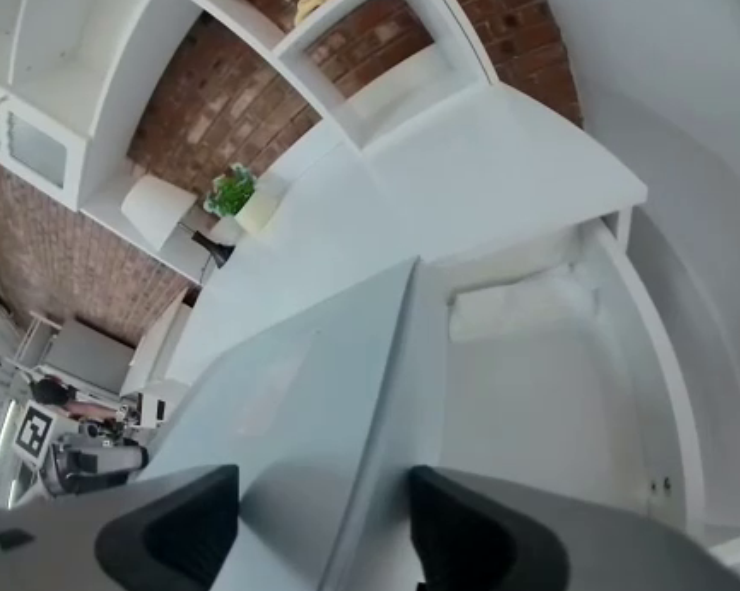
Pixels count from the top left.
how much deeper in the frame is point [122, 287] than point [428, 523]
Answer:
approximately 120.1 cm
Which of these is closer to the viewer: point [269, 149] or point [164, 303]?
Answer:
point [269, 149]
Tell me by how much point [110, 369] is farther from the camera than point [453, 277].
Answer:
approximately 128.2 cm
